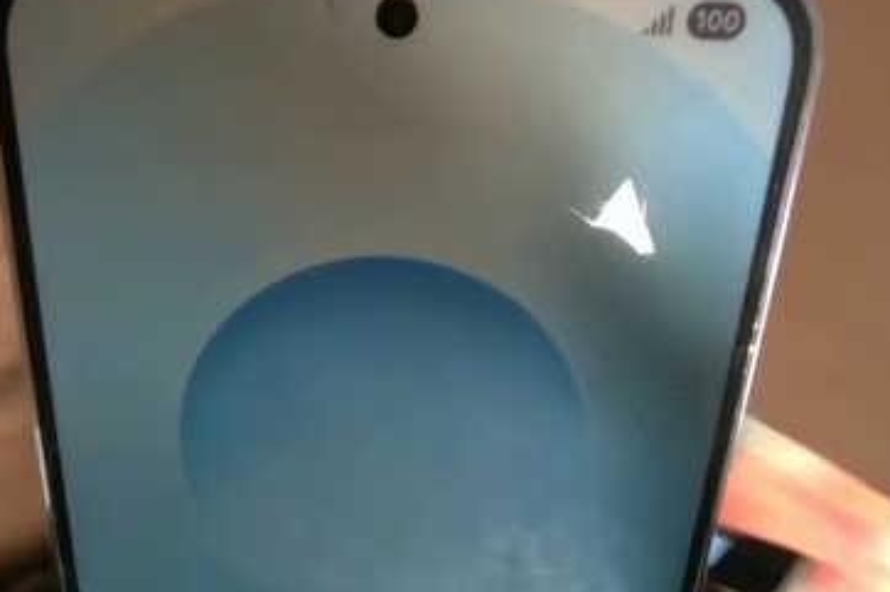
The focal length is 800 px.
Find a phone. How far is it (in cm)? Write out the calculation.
Position in the image: (399, 168)
Edge pixels: (30, 356), (751, 356)
Size in pixels = 751 - 30 = 721 px
True size: about 7.1 cm
Depth = focal length * true size / size in pixels = 800 * 7.1 / 721 = 7.9 cm
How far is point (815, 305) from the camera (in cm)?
76.2
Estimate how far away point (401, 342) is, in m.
0.078
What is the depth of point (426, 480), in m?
0.083
